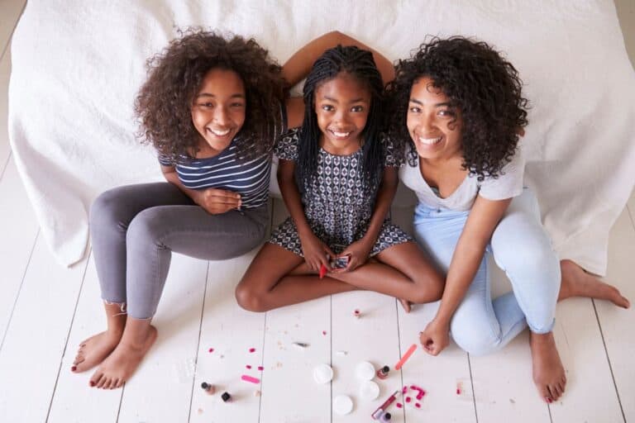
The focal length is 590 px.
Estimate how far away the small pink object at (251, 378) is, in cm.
131.7
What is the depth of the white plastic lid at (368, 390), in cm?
128.6
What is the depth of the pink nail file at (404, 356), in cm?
134.7
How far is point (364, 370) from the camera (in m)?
1.31
